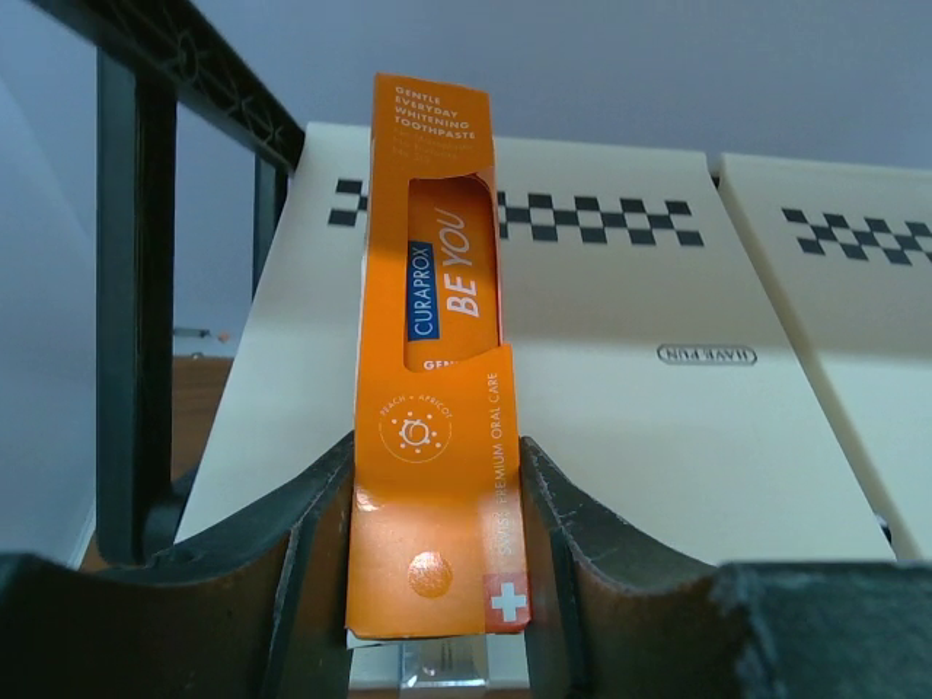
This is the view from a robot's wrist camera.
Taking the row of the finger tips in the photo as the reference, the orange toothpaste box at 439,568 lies below it.
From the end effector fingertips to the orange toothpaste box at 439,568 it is 1.4 inches.
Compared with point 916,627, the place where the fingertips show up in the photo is higher.
